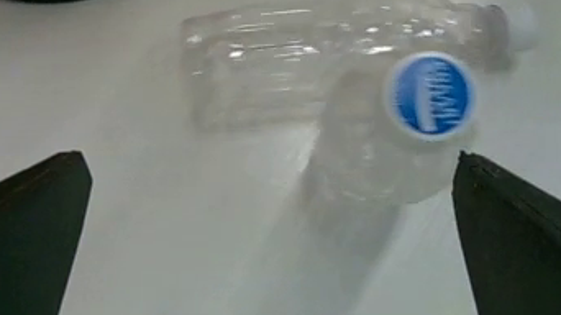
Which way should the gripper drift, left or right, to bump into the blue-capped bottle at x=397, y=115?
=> right
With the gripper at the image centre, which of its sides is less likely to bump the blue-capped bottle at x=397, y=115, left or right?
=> left
